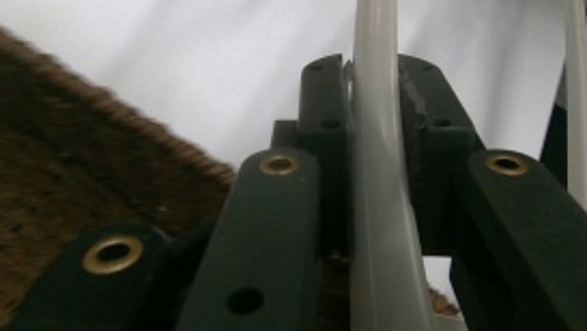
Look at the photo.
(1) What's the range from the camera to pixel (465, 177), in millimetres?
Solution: 78 millimetres
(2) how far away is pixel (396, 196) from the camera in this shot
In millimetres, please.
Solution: 84 millimetres
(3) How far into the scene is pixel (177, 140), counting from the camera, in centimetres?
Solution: 16.5 centimetres
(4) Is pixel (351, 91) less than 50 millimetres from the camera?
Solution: No
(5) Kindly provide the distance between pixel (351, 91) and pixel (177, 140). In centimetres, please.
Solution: 8.2 centimetres
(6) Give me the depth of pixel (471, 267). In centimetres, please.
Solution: 8.0 centimetres
